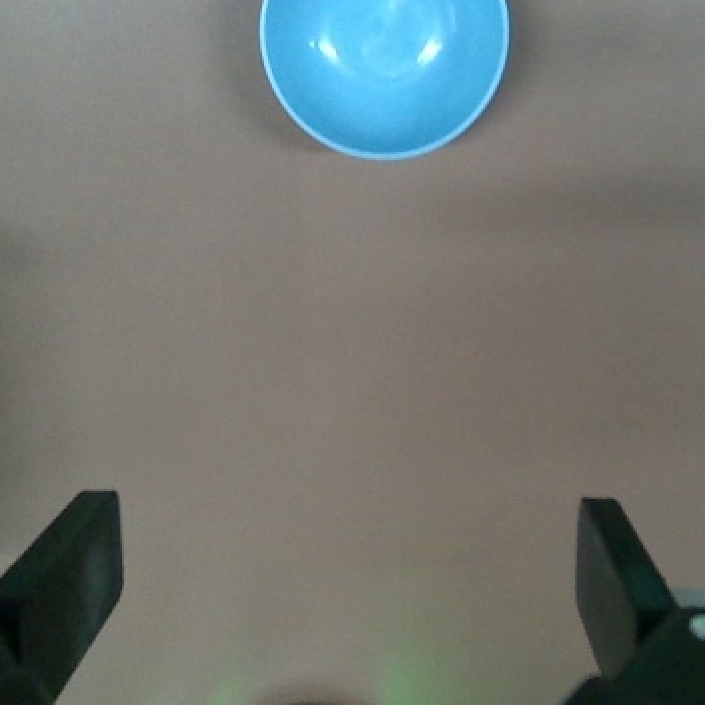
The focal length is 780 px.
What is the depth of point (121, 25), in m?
0.467
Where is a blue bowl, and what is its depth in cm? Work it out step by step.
Pixel: (385, 11)
Endpoints: (261, 31), (507, 31)
Apparent size = 507 − 261 = 246 px
Actual size ≈ 13.4 cm
Distance from the camera = focal length × actual size / apparent size = 780 × 13.4 / 246 = 42.5 cm
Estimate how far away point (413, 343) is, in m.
0.543
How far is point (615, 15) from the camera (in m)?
0.475
